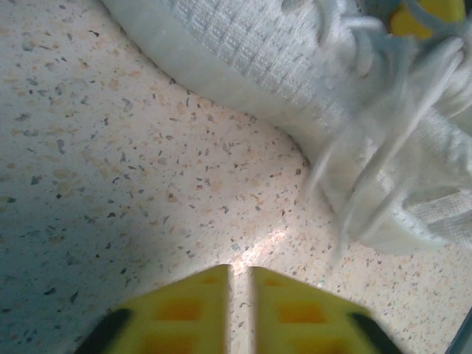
> Forward distance along the tool axis, fingertips to the shoe seen at column 372, row 102 in cm? Round it.
4
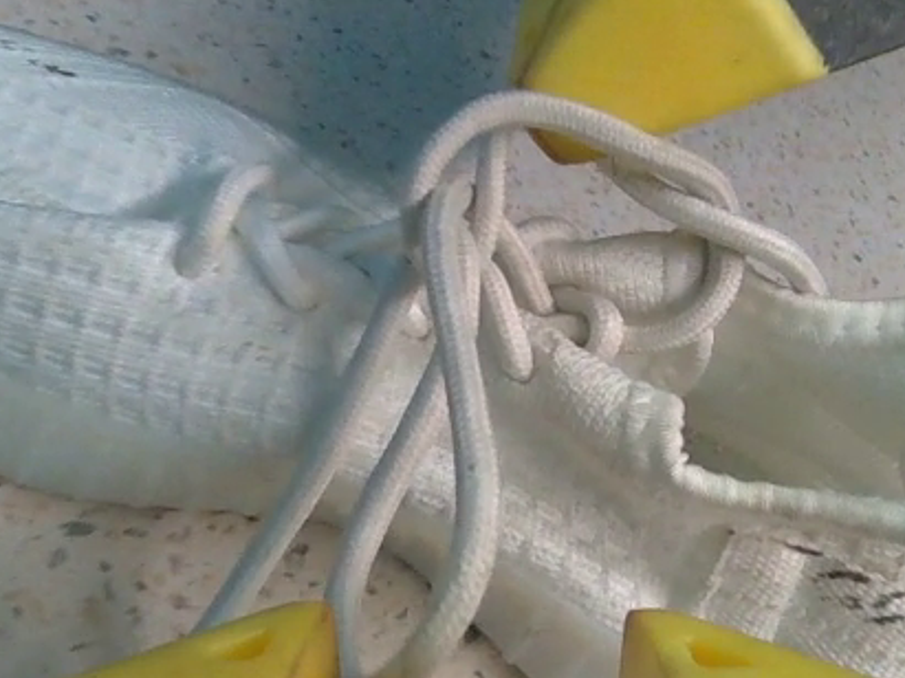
> Forward distance along the tool axis, fingertips to the shoe seen at column 97, row 282 in cm? Round it.
5
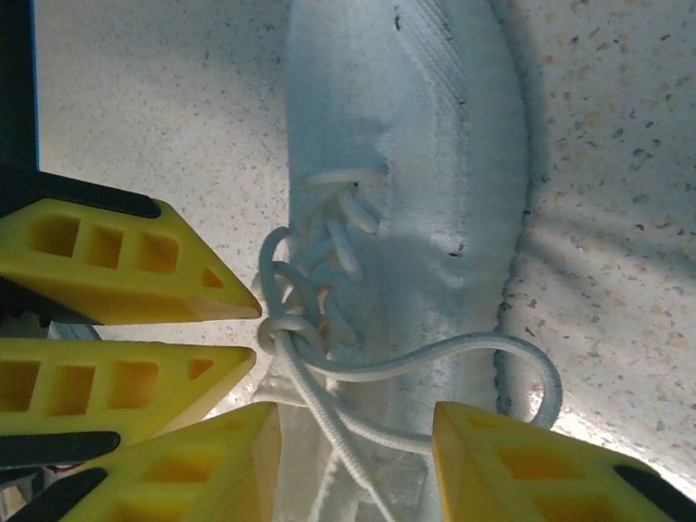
> Forward distance along the tool axis, fingertips to the sneaker seen at column 407, row 131 in cm? Round it.
7
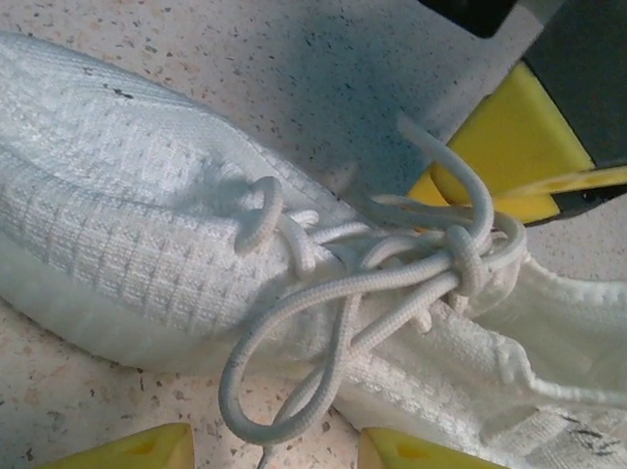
> Forward distance along the tool axis, fingertips to the knot seen at column 467, row 261 in cm? Round it.
4
